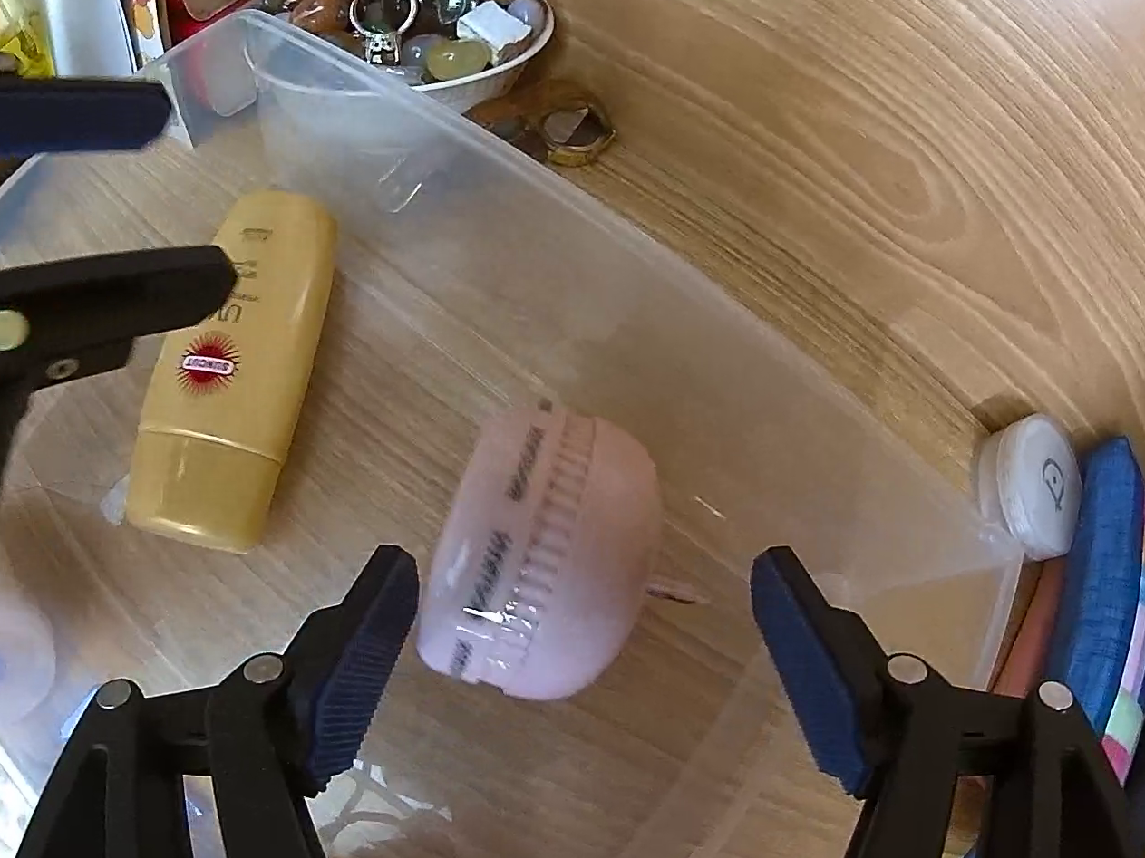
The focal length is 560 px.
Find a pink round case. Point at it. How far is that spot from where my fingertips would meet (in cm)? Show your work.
Where the fingertips would meet: pixel (587, 570), depth ≈ 12.9 cm
Pink round case: pixel (552, 532), depth ≈ 9.1 cm
Forward = object depth − fingertip depth = 9.1 − 12.9 = -3.8 cm
Right of the fingertips ≈ -0.6 cm
Down from the fingertips ≈ -1.7 cm
Distance = √(forward² + right² + down²) = √((-3.8)² + (-0.6)² + (-1.7)²) = 4.2 cm
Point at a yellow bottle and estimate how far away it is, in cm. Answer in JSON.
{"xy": [229, 380], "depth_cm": 11.8}
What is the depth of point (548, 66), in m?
0.20
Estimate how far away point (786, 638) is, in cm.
9.1
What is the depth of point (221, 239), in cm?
13.3
